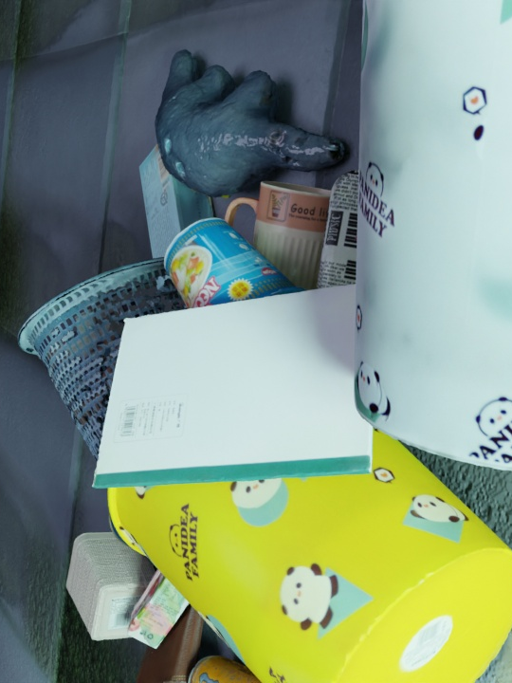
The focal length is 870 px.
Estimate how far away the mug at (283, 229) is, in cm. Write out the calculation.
Endpoints: (297, 184), (297, 286)
Physical size ≈ 9.4 cm
Size in the image = 286 - 184 = 102 px
Distance = focal length × physical size / size in the image = 870 × 9.4 / 102 = 80.2 cm
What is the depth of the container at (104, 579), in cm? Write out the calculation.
Endpoints: (109, 532), (109, 640)
Physical size ≈ 13.5 cm
Size in the image = 640 - 532 = 108 px
Distance = focal length × physical size / size in the image = 870 × 13.5 / 108 = 108.8 cm
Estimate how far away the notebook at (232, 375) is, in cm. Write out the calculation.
Endpoints: (102, 429), (372, 429)
Physical size ≈ 19.7 cm
Size in the image = 372 - 102 = 270 px
Distance = focal length × physical size / size in the image = 870 × 19.7 / 270 = 63.5 cm
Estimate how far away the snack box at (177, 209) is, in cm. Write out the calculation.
Endpoints: (154, 146), (211, 217)
Physical size ≈ 10.7 cm
Size in the image = √((211 - 154)² + (217 - 146)²) = 91 px
Distance = focal length × physical size / size in the image = 870 × 10.7 / 91 = 102.3 cm
